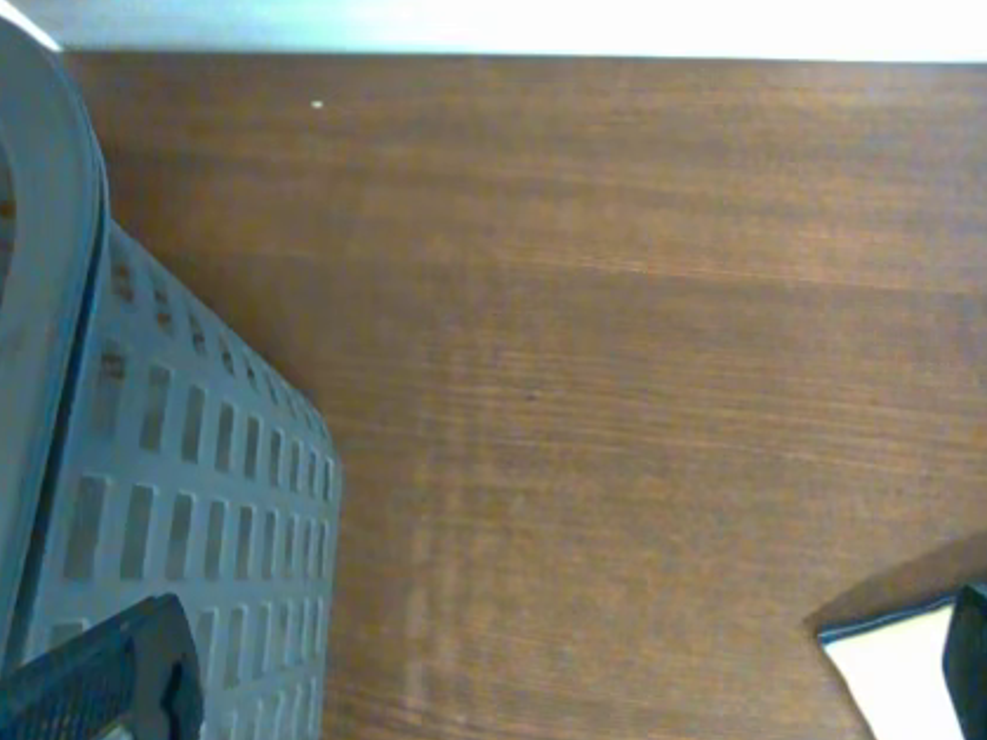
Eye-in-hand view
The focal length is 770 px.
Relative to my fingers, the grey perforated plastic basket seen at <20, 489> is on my left.
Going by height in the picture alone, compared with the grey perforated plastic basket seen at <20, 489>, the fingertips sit lower.
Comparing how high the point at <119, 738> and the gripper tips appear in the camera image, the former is lower.
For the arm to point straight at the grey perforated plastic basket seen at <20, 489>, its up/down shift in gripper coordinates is 2.1 centimetres down.
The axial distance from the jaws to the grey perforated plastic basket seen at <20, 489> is 5.9 centimetres.
